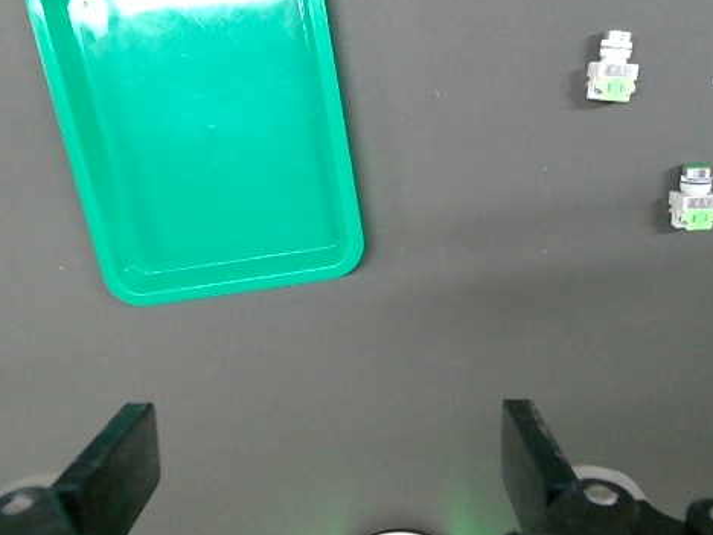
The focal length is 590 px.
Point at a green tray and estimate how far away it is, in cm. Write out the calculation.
Pixel: (186, 51)
Edge pixels: (64, 139), (338, 93)
Apparent size = √((338 − 64)² + (139 − 93)²) = 278 px
True size ≈ 25.9 cm
Depth = focal length × true size ÷ apparent size = 590 × 25.9 ÷ 278 = 55.0 cm
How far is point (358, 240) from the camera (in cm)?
57.5
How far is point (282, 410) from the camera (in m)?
0.66
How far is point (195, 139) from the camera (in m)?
0.58
